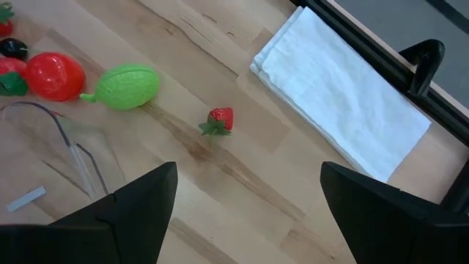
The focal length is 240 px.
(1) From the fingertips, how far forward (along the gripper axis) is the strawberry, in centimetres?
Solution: 16.5cm
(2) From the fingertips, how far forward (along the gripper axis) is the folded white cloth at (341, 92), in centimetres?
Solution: 21.9cm
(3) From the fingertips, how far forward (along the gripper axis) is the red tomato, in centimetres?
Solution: 16.3cm
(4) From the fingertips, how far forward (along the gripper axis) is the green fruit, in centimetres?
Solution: 16.1cm
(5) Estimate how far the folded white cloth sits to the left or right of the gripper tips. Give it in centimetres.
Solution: right: 13.2cm
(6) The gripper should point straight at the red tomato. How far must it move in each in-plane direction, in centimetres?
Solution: left: 20.2cm and up: 2.2cm
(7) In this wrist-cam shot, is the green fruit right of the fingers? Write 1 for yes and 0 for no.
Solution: 0
